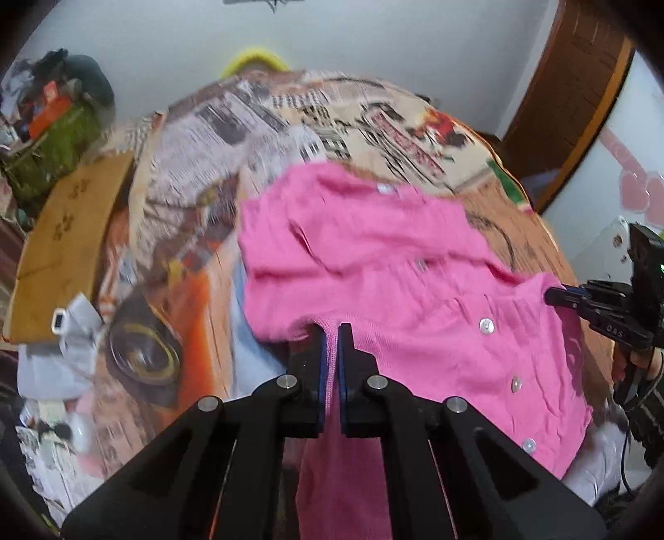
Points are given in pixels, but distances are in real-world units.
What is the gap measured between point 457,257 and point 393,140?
15.58 inches

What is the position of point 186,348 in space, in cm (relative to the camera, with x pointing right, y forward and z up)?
(-15.6, 23.1, -8.6)

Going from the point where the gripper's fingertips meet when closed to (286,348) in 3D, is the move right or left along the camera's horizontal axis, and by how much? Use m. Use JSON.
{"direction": "left", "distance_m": 0.036}

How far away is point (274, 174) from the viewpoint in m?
0.388

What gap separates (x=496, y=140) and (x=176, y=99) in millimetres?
2633

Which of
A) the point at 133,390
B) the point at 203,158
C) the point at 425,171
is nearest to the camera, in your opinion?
the point at 133,390

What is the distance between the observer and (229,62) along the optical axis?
95.0 centimetres

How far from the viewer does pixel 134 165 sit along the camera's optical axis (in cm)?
48.8

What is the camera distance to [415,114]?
57.0cm

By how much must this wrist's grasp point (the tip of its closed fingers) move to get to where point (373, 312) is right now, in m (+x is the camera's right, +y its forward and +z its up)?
(0.034, 0.079, -0.003)

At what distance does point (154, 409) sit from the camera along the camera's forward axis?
7.80 inches

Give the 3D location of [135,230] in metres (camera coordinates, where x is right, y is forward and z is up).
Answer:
(-0.325, 0.325, 0.062)

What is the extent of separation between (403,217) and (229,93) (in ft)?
1.857

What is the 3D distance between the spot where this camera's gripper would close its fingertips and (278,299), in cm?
10.2

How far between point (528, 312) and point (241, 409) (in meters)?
0.243

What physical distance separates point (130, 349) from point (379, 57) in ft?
5.761

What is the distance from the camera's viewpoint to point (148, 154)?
432mm

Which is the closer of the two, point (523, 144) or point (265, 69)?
point (265, 69)

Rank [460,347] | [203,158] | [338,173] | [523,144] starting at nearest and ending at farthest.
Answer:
1. [460,347]
2. [338,173]
3. [203,158]
4. [523,144]

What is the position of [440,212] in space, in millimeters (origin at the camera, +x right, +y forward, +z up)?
(179, 390, 92)

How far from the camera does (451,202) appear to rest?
437 mm

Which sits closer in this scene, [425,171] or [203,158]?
[203,158]

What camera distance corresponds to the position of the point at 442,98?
1.494 m

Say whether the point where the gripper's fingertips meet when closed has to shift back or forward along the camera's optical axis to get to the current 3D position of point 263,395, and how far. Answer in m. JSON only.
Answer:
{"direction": "back", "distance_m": 0.061}

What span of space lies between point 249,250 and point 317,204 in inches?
4.61

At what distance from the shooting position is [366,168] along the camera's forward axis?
388mm

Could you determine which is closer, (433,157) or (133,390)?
(133,390)
